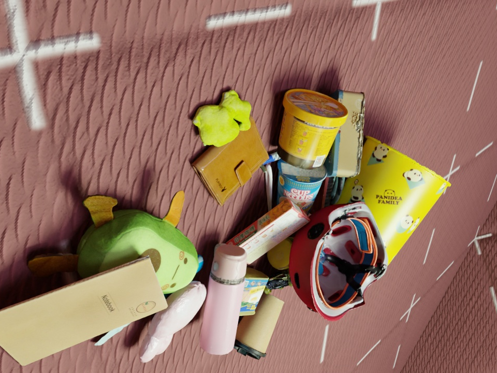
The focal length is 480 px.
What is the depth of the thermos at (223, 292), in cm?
87.9
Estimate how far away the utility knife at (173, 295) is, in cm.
80.2
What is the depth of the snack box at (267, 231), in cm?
91.4
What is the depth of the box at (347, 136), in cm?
93.9
